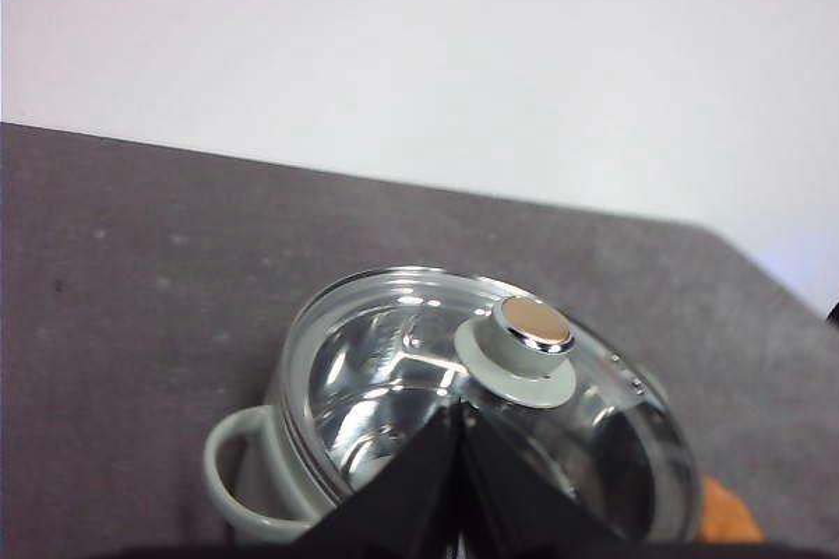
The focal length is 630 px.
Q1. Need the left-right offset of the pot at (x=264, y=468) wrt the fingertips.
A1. 9.1 centimetres left.

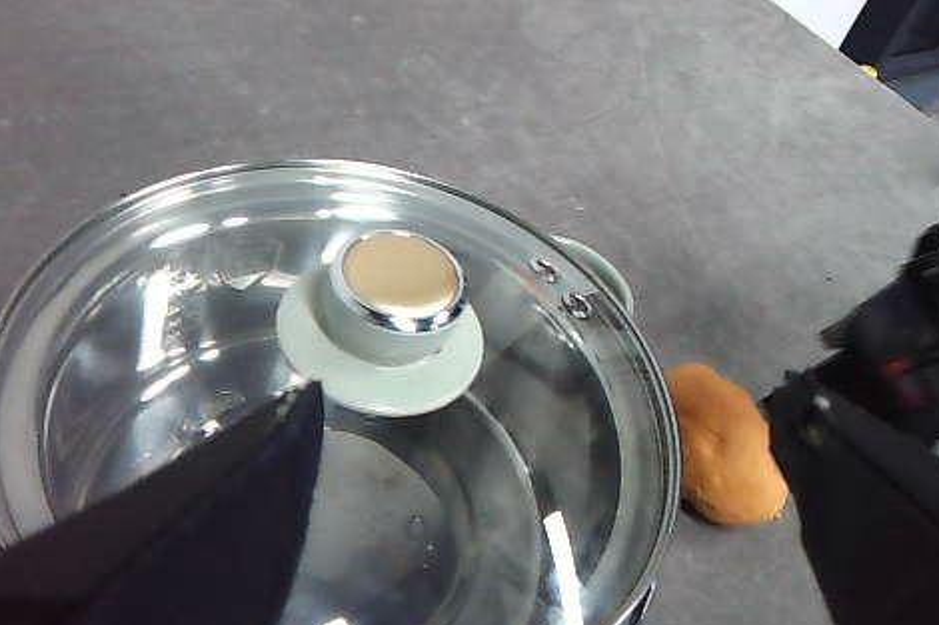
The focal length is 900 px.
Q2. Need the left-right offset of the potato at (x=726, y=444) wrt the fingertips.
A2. 9.3 centimetres right.

